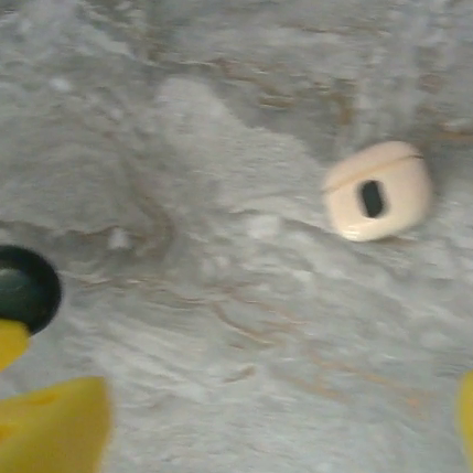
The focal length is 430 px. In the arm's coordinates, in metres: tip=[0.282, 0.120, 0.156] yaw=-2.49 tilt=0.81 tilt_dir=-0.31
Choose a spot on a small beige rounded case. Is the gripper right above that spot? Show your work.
Small beige rounded case: at (378, 190)
Spot straight below the gripper: (431, 350)
Gap right in the image ≈ -0.013 m
Gap up in the image ≈ 0.078 m
Image right, in the arm's axes = (cos(yaw), sin(yaw)) = (cos(-2.49), sin(-2.49)) = (-0.795, -0.606)
Image up, in the arm's axes = (-sin(yaw), cos(yaw)) = (0.606, -0.795)
Move = gap right × image right + gap up × image up = -0.013 × (-0.795, -0.606) + 0.078 × (0.606, -0.795) = (0.058, -0.054) m
Target = tip + move = (0.282, 0.120) + (0.058, -0.054) = (0.340, 0.066) m
Distance to move = √(0.058² + (-0.054)²) = 0.079 m
Lined up (within 0.02 m)? 0.079 ≥ 0.02, so no
